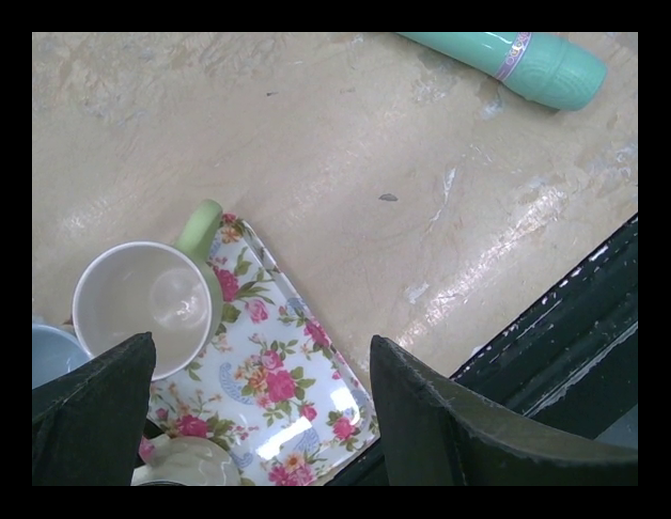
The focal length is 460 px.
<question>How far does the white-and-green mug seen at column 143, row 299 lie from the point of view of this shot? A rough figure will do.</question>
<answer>Around 268 millimetres</answer>
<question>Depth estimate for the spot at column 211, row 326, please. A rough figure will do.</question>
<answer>Around 257 millimetres</answer>
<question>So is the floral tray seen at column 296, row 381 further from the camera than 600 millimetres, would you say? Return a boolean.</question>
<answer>False</answer>
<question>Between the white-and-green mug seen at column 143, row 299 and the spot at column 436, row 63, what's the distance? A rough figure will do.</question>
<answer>Around 288 millimetres</answer>
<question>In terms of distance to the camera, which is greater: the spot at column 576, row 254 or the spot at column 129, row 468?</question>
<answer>The spot at column 576, row 254</answer>
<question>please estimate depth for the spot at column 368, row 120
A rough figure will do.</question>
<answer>Around 371 millimetres</answer>
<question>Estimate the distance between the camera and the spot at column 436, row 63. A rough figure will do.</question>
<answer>Around 377 millimetres</answer>
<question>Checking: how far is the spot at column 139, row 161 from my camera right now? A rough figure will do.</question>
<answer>Around 352 millimetres</answer>
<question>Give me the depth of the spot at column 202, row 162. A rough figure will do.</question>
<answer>Around 357 millimetres</answer>
